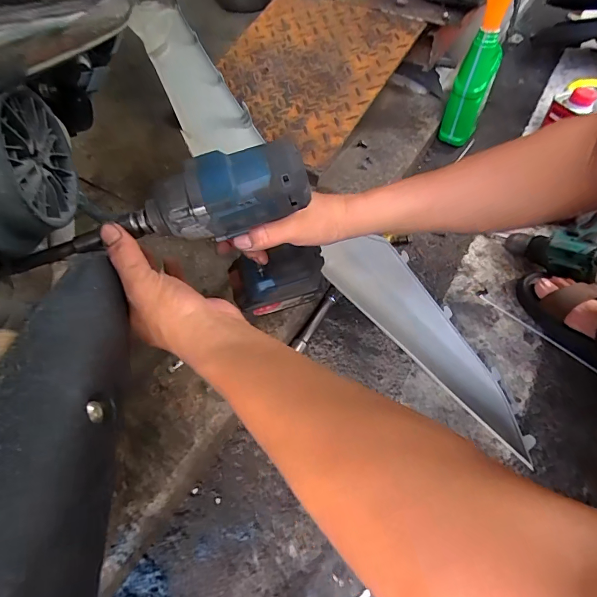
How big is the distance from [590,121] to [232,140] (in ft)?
1.665

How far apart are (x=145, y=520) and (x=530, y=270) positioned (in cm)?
63.9

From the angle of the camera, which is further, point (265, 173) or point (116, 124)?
point (116, 124)

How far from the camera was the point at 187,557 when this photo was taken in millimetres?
452

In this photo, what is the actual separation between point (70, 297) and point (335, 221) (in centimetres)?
23.4

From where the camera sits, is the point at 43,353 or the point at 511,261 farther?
the point at 511,261

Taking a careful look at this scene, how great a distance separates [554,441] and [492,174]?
356 mm

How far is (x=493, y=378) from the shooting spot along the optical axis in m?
0.525

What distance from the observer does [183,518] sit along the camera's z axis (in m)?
0.471

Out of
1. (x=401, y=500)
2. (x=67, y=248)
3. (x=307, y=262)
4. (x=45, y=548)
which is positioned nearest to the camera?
(x=401, y=500)

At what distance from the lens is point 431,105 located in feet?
2.740

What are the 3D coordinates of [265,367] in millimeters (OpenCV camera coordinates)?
(-19, 41, 242)

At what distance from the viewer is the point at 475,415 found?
512mm

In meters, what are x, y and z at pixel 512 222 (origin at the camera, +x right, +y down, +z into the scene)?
(0.206, -0.074, 0.361)

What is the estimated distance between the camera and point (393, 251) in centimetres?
57.9

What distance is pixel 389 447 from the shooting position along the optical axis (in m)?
0.181

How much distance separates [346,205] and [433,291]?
309 millimetres

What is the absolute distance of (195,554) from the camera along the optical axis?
1.484 feet

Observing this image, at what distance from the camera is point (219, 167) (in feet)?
1.017

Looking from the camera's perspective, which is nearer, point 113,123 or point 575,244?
point 575,244

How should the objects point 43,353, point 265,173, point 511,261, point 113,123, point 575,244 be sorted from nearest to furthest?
point 43,353
point 265,173
point 575,244
point 511,261
point 113,123

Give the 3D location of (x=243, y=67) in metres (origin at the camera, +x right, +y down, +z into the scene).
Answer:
(-0.116, -0.495, 0.801)

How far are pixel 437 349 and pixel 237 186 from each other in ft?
1.257
